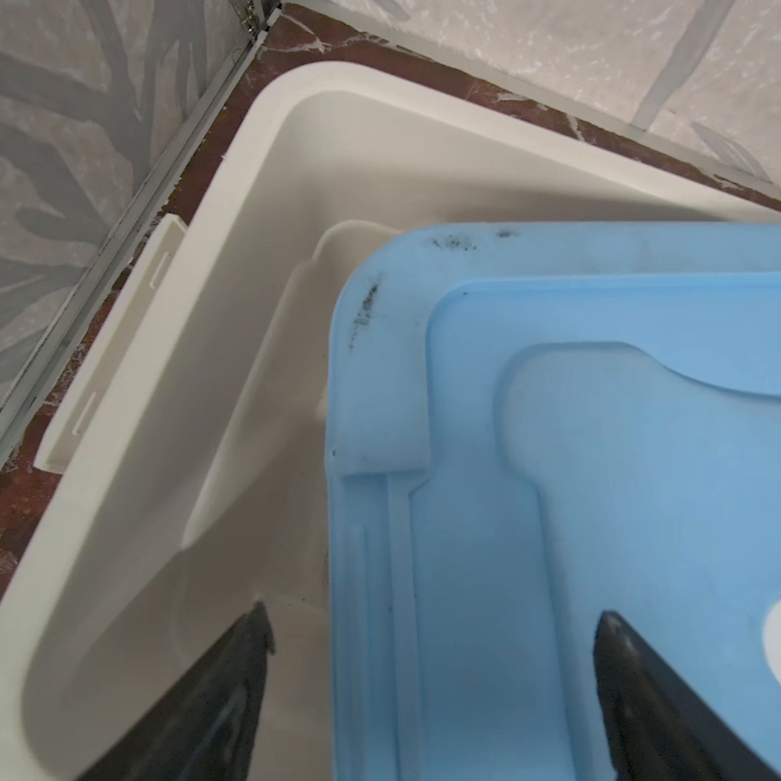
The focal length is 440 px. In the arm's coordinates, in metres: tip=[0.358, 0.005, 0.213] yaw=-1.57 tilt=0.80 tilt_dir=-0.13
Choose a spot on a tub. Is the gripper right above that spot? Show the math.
Tub: at (241, 271)
Where the gripper would land: (416, 628)
Gap right in the picture ~ -0.062 m
Gap up in the picture ~ 0.107 m
Picture right, in the arm's axes = (cos(yaw), sin(yaw)) = (cos(-1.57), sin(-1.57)) = (0.001, -1.000)
Picture up, in the arm's axes = (-sin(yaw), cos(yaw)) = (1.000, 0.001)
Move = gap right * picture right + gap up * picture up = -0.062 * (0.001, -1.000) + 0.107 * (1.000, 0.001) = (0.107, 0.062) m
Target = tip + move = (0.358, 0.005) + (0.107, 0.062) = (0.465, 0.067) m
Length of the move = sqrt(0.107**2 + 0.062**2) = 0.124 m
Lined up (within 0.02 m)? 0.124 >= 0.02, so no
